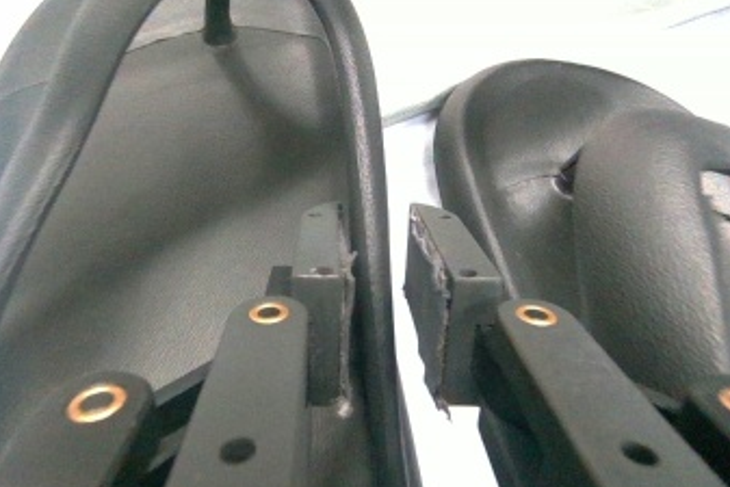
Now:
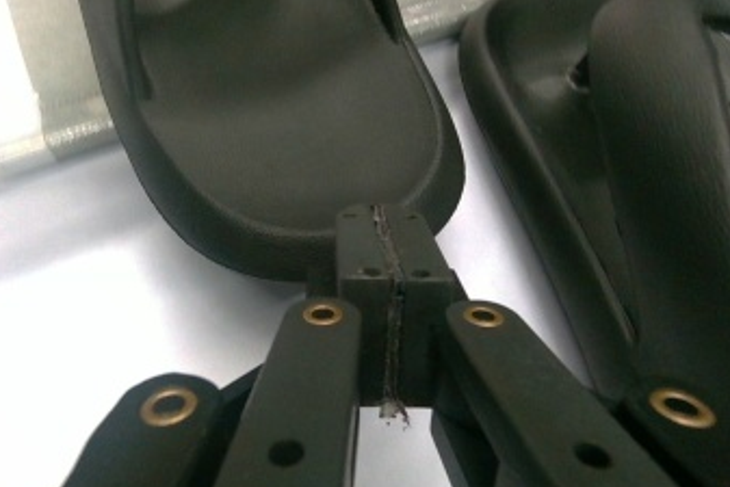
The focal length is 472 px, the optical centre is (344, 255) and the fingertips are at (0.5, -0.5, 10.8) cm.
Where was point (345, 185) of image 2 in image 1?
[275, 373]
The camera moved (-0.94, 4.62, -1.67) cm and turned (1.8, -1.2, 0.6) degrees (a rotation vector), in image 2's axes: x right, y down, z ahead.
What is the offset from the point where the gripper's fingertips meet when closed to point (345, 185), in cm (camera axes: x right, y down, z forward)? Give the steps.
Same point in image 1: (275, 373)
Lens distortion: small
Corrected for the turn = (275, 373) rotated by (-1.8, 1.2, -0.6) degrees = (286, 389)
Shift in y = 389 − 185 = 204 px
Pixels from centre = 389 − 255 = 134 px
Depth = (focal length × move down − pixels from centre × move ahead) ÷ shift = (472 × 4.62 − 134 × (-1.67)) ÷ 204 = (2180.64 − (-223.78)) ÷ 204 = 2404.42 ÷ 204 = 11.8 cm
Right of the camera = (x − centre x) × depth ÷ focal length = (345 − 344) × 11.8 ÷ 472 = 0.0 cm
Down from the camera = (y − centre y) × depth ÷ focal length = (185 − 255) × 11.8 ÷ 472 = -1.8 cm
Offset = (right, down, depth) − fingertips = (0.0, -1.8, 11.8) − (0.5, -0.5, 10.8) = (-0.5, -1.3, 1.0) cm
Between the fingers? maybe
